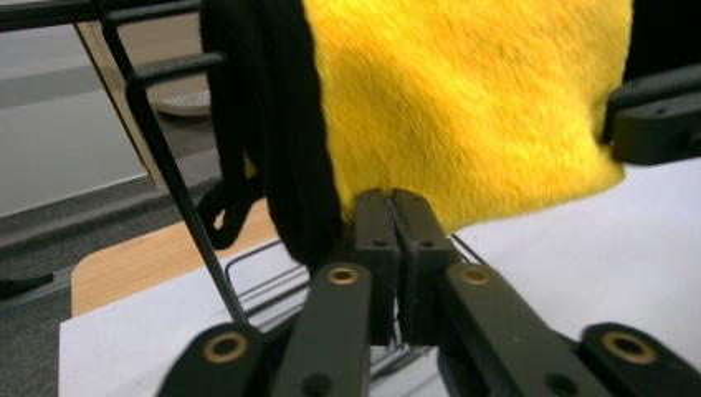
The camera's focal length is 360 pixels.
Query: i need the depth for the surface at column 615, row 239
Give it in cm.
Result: around 39.3 centimetres
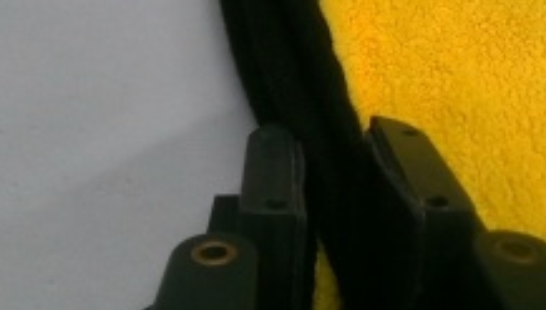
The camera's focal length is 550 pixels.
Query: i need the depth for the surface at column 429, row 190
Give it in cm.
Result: around 7.6 centimetres
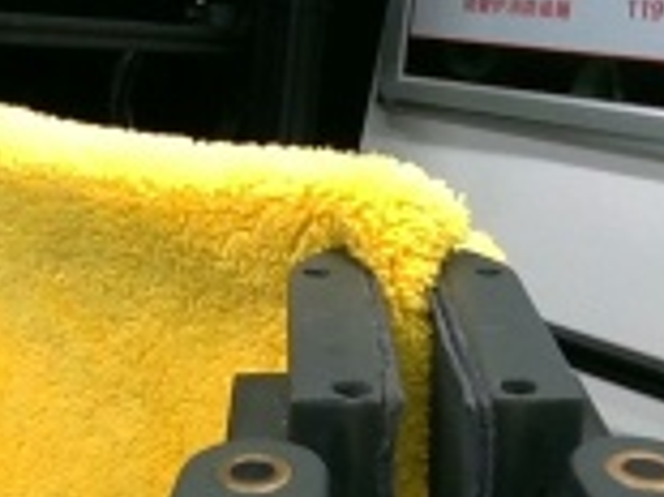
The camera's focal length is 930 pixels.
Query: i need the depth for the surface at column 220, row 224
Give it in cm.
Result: around 14.3 centimetres
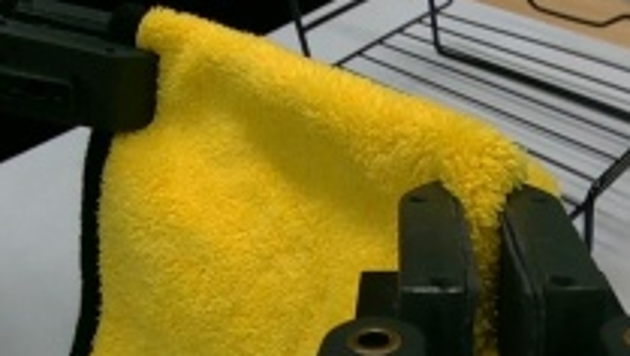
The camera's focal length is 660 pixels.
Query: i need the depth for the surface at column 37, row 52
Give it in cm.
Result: around 17.6 centimetres
